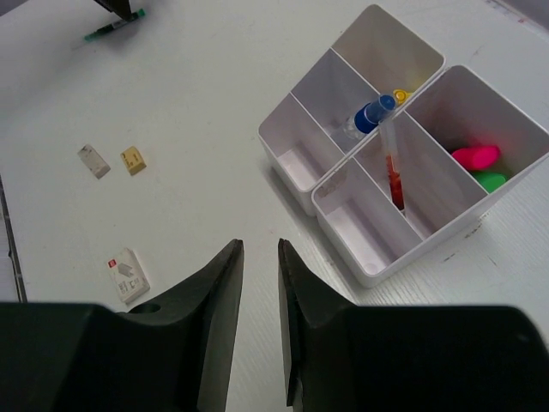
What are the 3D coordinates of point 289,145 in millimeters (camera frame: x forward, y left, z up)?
(402, -18, 78)

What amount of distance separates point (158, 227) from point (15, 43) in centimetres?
51.8

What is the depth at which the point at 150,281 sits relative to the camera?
0.385m

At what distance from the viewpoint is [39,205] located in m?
0.460

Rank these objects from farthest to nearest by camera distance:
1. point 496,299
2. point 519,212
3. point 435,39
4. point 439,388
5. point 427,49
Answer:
point 435,39 → point 519,212 → point 496,299 → point 427,49 → point 439,388

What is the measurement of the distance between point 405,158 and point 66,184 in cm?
43.9

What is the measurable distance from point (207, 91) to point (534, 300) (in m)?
0.453

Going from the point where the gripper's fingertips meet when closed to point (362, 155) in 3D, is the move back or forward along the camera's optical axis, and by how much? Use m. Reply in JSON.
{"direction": "forward", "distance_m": 0.147}

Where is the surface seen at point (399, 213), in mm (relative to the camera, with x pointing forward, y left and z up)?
(266, -99, -2)

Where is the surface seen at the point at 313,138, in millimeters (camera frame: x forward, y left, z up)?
(355, -41, 76)

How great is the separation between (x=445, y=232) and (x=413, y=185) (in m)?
0.071

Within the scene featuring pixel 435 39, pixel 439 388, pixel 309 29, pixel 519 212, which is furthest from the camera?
pixel 309 29

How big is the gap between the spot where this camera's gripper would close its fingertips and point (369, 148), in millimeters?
182

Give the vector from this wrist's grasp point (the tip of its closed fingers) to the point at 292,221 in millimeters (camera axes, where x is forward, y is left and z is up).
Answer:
(229, -26, 4)

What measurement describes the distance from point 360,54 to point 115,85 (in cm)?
38.4

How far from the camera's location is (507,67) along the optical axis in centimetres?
39.7

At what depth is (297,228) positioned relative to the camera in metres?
0.374

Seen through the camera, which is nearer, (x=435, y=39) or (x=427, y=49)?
(x=427, y=49)

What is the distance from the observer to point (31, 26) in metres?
0.628

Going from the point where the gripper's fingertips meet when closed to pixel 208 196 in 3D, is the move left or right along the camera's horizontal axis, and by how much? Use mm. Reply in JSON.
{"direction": "left", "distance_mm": 75}

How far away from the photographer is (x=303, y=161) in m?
0.400

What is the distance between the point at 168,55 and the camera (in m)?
0.522

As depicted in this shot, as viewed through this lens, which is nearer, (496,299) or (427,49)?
(427,49)

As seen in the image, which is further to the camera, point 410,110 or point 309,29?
point 309,29

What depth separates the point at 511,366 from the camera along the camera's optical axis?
30 mm

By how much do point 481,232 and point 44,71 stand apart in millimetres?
698

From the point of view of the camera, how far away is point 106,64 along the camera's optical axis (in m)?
0.543
